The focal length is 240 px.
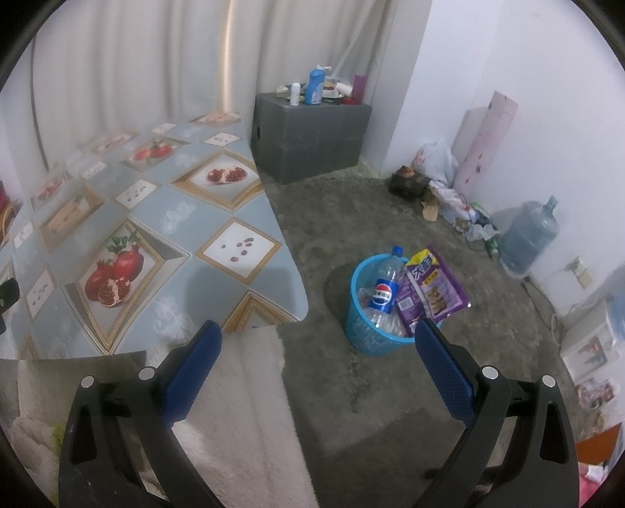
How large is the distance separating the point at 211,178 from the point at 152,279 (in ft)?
0.462

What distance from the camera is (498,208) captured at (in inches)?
44.13

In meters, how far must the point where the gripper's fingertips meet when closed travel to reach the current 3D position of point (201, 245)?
0.121

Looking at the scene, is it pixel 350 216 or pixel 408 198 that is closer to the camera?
pixel 350 216

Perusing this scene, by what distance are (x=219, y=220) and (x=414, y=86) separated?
123.2 centimetres

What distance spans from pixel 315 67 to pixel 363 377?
142.0 cm

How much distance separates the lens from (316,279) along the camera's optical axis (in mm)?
743

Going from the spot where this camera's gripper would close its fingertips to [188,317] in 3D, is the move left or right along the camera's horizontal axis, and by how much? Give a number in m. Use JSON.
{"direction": "left", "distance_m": 0.088}

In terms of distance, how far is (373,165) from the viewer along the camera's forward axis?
1294 millimetres

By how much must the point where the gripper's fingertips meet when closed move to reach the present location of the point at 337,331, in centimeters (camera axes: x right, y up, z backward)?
(5.2, -15.5, -51.5)

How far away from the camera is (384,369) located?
1.937 feet

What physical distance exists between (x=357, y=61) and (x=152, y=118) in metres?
1.169

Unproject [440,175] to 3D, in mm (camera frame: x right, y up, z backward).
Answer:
(724, 506, -1244)

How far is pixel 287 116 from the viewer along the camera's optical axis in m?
0.804

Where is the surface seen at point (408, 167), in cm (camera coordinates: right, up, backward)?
(50.2, 51.9, -121.6)

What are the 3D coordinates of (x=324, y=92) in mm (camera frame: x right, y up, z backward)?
(30, 765, -911)

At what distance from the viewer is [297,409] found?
48.5cm

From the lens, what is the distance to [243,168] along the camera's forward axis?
0.269 metres

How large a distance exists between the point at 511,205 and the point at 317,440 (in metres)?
1.458

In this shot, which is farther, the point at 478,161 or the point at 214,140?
the point at 478,161

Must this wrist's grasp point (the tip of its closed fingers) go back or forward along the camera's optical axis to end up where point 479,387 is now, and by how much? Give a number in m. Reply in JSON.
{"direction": "back", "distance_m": 0.071}

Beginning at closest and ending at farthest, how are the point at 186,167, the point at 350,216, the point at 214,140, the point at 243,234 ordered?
the point at 243,234 → the point at 186,167 → the point at 214,140 → the point at 350,216

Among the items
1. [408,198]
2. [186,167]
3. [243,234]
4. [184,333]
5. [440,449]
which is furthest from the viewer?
[408,198]

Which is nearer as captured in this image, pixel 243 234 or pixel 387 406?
pixel 243 234

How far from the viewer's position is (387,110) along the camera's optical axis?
105.4 centimetres

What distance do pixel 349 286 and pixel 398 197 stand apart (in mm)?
677

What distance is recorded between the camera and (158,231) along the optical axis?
0.599ft
